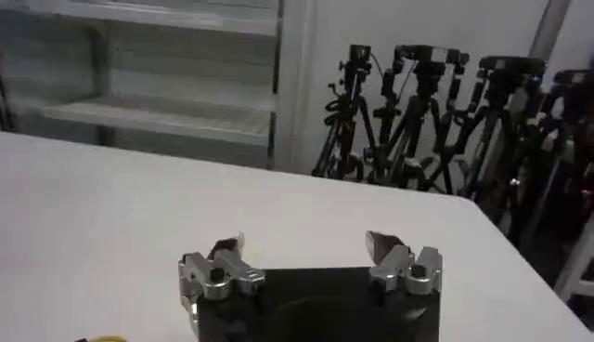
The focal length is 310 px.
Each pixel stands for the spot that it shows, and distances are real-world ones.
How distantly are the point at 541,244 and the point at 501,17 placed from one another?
1.04 metres

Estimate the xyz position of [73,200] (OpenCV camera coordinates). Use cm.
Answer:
(-34.1, 3.5, 45.7)

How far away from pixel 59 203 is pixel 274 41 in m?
1.10

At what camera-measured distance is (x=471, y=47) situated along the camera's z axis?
55.58 inches

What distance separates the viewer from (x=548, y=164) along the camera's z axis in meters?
1.10

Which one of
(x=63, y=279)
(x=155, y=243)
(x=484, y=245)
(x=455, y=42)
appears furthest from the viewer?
(x=455, y=42)

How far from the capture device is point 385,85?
1.09 m

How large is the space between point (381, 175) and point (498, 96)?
0.50 metres

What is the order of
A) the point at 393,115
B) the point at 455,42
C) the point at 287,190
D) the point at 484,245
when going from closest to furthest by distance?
the point at 484,245
the point at 287,190
the point at 393,115
the point at 455,42

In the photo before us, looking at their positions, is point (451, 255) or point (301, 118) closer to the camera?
point (451, 255)

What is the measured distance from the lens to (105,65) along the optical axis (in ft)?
4.73

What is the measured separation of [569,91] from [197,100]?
4.938ft

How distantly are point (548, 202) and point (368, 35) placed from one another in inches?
39.26

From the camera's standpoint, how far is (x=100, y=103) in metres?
1.31

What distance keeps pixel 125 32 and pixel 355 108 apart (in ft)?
3.70

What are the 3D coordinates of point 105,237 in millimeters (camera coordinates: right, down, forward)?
(-245, 76, 382)

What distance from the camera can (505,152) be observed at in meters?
1.06

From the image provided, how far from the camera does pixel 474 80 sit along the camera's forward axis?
4.742 ft

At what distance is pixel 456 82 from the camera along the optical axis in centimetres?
118.7

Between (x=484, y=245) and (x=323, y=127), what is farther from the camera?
(x=323, y=127)

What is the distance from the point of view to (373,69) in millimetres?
1474

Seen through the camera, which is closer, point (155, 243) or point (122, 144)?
point (155, 243)

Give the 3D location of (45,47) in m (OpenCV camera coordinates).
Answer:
(-1.000, -0.505, 1.194)
